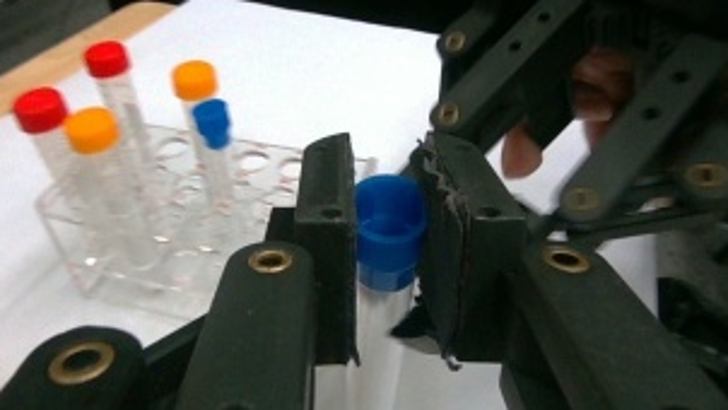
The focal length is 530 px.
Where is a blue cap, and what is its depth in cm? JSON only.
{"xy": [389, 196], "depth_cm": 9.1}
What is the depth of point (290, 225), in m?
0.090
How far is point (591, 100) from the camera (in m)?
0.172
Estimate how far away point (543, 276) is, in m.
0.066
